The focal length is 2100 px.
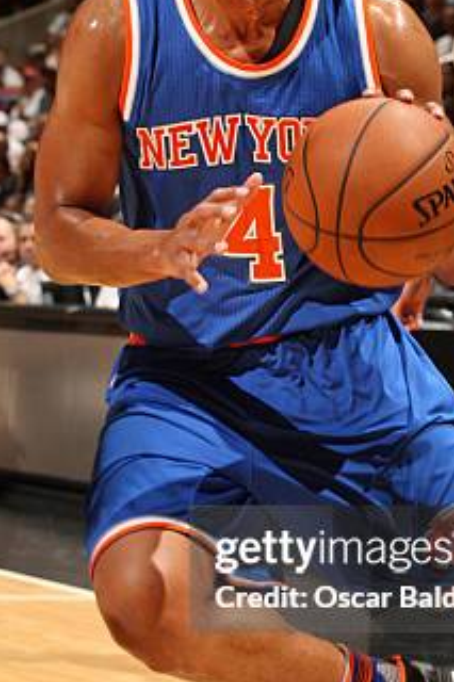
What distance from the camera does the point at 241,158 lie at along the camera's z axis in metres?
3.51

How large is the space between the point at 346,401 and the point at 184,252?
537mm

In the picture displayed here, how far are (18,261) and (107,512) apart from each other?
740 centimetres

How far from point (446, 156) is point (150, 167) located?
0.52m

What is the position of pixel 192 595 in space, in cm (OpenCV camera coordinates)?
(-5, 39, 324)

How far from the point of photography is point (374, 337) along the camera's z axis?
3.59 meters

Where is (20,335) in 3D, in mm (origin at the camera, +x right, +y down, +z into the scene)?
(-881, -23, 8960)

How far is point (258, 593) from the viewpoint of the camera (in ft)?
11.2

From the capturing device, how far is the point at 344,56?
11.8ft

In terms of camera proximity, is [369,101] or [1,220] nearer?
[369,101]

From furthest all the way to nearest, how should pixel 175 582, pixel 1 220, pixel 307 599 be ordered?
1. pixel 1 220
2. pixel 307 599
3. pixel 175 582

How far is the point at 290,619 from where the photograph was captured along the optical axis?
4.68 metres

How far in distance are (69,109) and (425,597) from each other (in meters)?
1.19

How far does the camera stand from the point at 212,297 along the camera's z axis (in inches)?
139

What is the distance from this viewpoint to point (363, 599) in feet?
14.7

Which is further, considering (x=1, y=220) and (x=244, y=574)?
(x=1, y=220)

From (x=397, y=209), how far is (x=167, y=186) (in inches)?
17.5

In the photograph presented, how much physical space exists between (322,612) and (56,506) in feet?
13.0

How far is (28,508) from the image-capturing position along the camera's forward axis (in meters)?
8.93

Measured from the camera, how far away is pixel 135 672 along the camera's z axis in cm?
555

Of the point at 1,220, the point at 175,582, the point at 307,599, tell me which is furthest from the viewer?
the point at 1,220

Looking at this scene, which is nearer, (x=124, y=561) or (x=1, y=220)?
(x=124, y=561)

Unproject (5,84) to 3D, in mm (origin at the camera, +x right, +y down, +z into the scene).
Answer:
(-1981, -2296, 18814)
